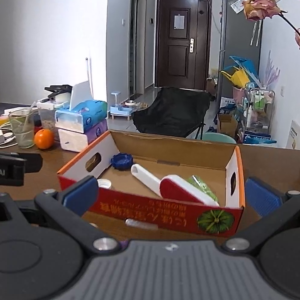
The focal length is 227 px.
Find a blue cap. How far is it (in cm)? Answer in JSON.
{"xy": [121, 161], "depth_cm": 53.2}
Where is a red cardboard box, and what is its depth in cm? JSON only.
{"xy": [148, 212], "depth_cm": 35.1}
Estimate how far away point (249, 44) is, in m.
2.803
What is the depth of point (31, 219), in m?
0.072
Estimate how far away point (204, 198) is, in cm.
35.8
